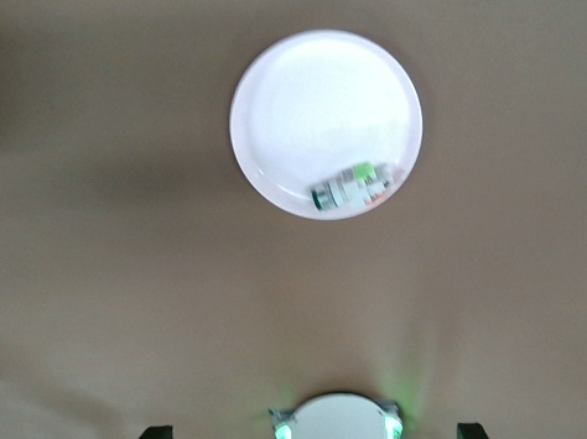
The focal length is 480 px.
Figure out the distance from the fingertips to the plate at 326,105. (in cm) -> Roughly 36.3 cm
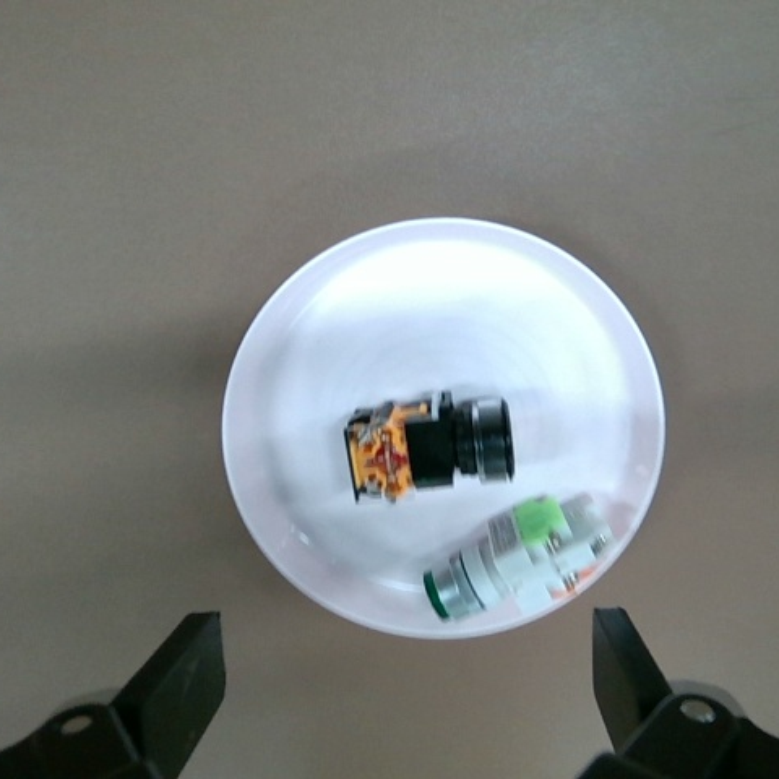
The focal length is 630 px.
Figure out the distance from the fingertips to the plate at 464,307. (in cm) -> Roughly 13.9 cm
